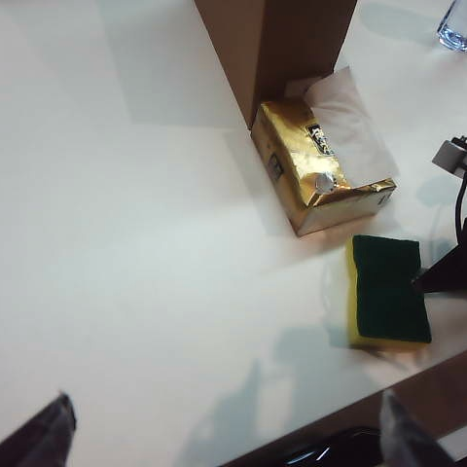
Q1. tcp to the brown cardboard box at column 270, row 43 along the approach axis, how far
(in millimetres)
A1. The axial distance from the jaws to the brown cardboard box at column 270, row 43 is 377 millimetres.

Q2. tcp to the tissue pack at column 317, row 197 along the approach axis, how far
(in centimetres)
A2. For the fingertips to be even with the tissue pack at column 317, row 197, the arm must advance 32.0 centimetres.

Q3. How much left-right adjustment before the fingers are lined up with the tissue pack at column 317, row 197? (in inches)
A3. The lateral shift required before the jaws line up with the tissue pack at column 317, row 197 is 2.1 inches to the right.

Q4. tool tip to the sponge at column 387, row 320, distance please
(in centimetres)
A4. Measured at the fingertips, my distance to the sponge at column 387, row 320 is 33.1 centimetres.

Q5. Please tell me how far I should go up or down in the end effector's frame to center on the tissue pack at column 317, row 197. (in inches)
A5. The gripper's vertical error to the tissue pack at column 317, row 197, expressed in its own frame, is 3.6 inches down.

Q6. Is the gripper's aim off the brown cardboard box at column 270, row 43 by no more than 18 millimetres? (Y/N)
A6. N

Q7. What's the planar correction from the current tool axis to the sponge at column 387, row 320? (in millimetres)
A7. Aligning the claw with the sponge at column 387, row 320 in the tool frame takes 115 millimetres to the right and 184 millimetres down.

